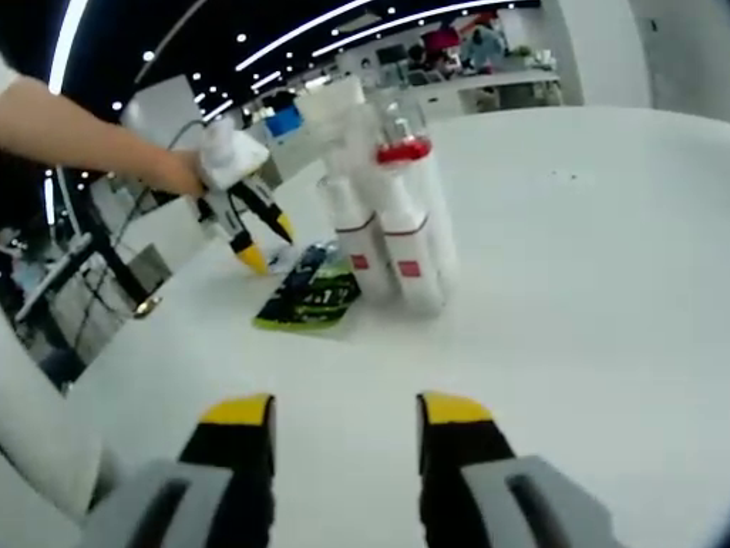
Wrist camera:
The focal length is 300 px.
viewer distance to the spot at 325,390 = 0.207 m
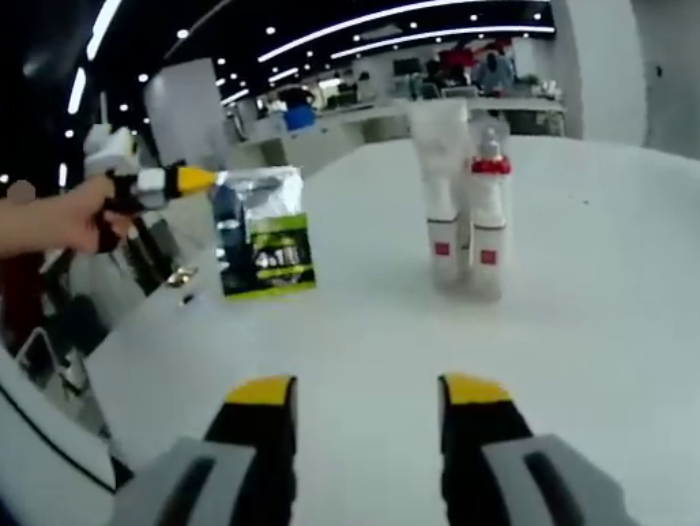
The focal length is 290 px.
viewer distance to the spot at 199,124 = 3.568 m
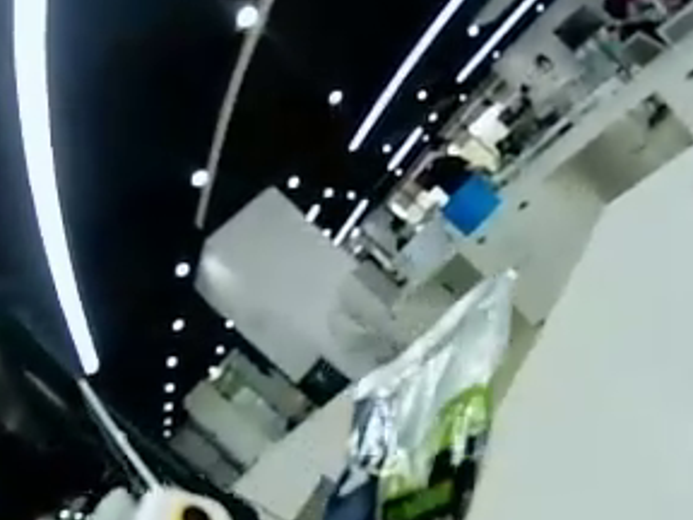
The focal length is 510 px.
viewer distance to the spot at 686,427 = 0.278 m
